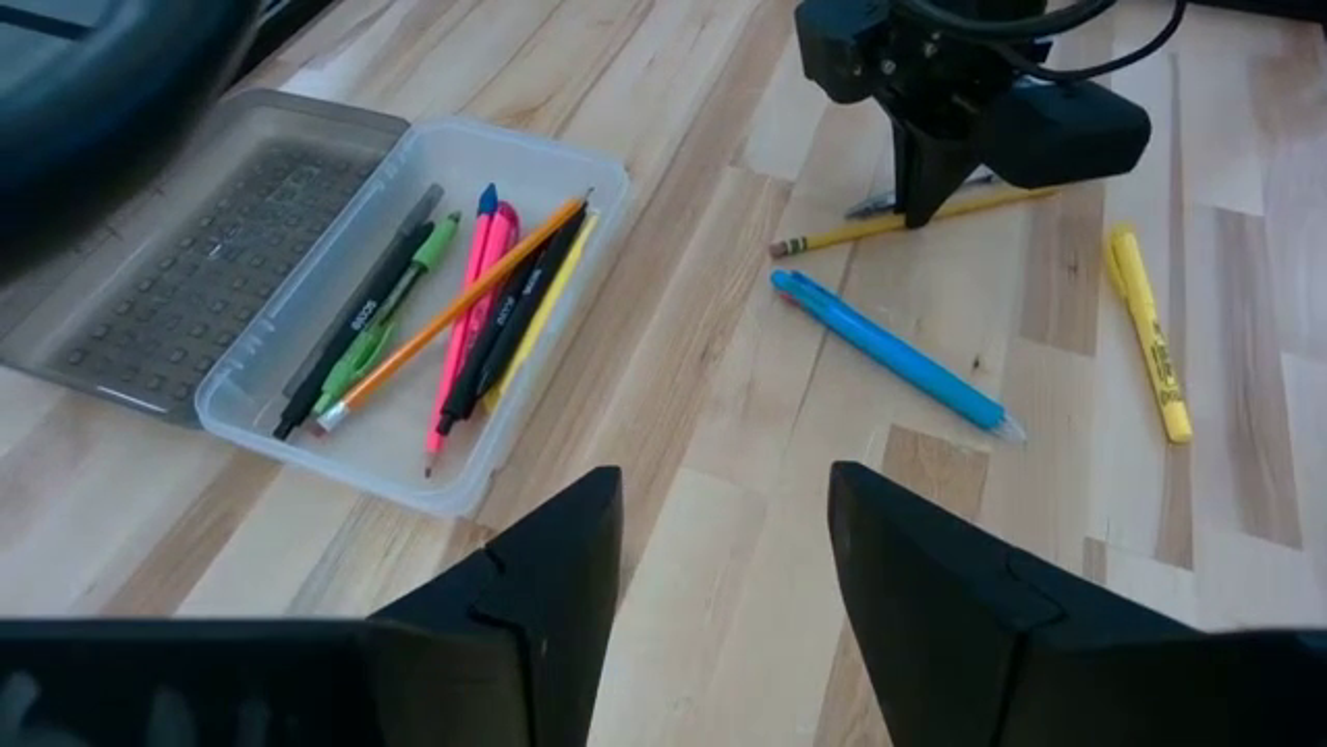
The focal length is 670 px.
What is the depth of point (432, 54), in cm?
49.1
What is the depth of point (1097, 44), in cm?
48.9
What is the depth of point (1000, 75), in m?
0.30
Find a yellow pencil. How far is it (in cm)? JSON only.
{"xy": [882, 225], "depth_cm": 39.0}
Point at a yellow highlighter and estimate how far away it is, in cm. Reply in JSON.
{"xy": [1126, 270], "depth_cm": 36.1}
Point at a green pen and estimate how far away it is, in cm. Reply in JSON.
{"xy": [361, 355], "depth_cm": 33.5}
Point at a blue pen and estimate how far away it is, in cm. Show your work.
Pixel: (822, 303)
Edge pixels: (774, 274), (1023, 439)
Span in pixels = √((1023 − 774)² + (439 − 274)²) = 299 px
True span ≈ 14.7 cm
Distance from the camera = focal length × true span ÷ span in pixels = 670 × 14.7 ÷ 299 = 32.9 cm
